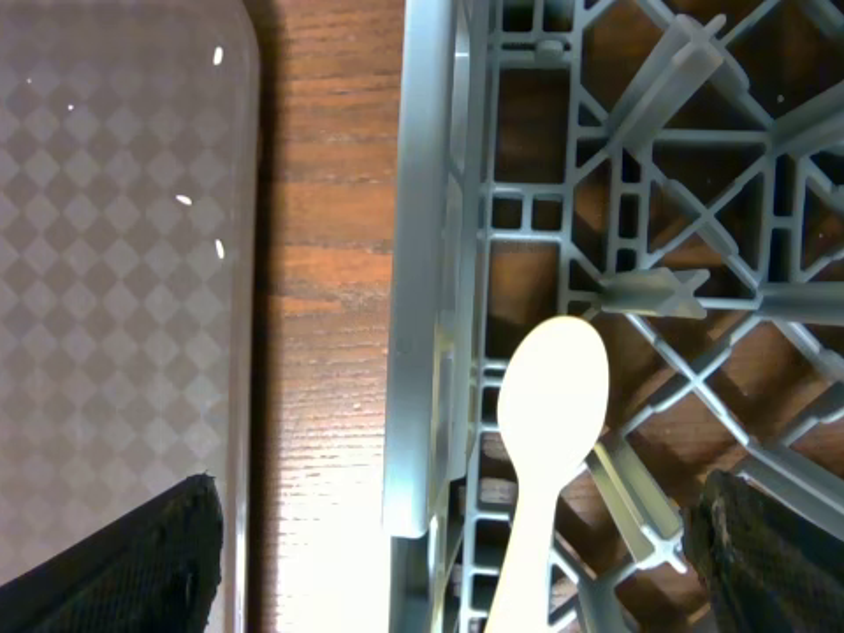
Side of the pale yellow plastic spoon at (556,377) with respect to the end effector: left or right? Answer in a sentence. From the hand's current position, the pale yellow plastic spoon at (556,377) is to the right.
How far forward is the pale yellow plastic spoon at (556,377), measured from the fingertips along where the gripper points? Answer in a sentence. Depth-wise, along the approach, the pale yellow plastic spoon at (556,377) lies in front of the fingers by 0.077 m.
